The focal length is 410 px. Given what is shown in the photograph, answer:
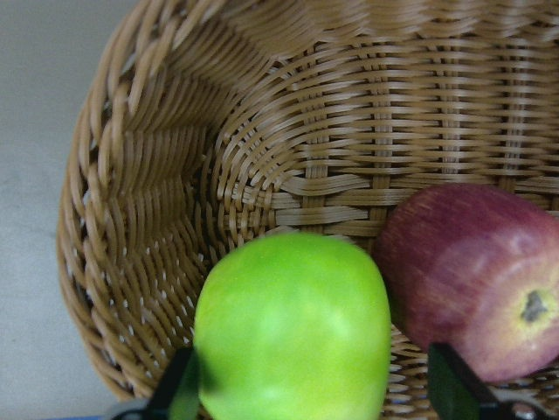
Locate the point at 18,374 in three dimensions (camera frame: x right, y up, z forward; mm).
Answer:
(-144, -90, 221)

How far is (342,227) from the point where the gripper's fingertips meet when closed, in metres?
0.070

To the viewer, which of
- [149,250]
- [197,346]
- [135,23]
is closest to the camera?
[135,23]

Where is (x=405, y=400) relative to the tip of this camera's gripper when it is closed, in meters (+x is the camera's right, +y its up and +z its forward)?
(0.052, -0.039, 0.047)

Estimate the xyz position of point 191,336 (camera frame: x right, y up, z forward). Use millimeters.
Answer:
(-41, -58, 186)

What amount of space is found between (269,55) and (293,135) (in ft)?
0.123

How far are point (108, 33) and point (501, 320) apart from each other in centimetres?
20.1

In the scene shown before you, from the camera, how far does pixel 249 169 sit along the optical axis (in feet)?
0.649

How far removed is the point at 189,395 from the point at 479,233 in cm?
11.5

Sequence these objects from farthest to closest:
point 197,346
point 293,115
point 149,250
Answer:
point 293,115
point 149,250
point 197,346

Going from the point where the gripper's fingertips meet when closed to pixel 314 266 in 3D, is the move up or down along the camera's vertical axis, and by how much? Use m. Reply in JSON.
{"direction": "up", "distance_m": 0.038}

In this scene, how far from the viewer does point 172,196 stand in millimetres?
183

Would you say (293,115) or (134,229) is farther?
(293,115)

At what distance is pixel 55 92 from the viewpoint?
7.38 inches

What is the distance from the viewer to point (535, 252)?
14.2 cm

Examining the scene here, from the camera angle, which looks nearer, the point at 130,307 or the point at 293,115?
the point at 130,307

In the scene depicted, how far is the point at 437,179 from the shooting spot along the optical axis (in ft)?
0.663

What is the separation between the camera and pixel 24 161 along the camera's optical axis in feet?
0.636

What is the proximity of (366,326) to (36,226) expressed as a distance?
167mm

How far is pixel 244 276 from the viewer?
0.142 m

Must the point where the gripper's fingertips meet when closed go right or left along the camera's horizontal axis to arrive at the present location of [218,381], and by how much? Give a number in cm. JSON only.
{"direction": "left", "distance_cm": 3.3}

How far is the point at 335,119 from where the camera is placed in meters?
0.192

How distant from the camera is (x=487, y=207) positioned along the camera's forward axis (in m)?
0.152

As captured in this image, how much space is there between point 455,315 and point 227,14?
0.433ft

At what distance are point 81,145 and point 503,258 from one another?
14.7 centimetres

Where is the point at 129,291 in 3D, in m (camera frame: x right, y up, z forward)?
(-0.059, -0.032, 0.158)
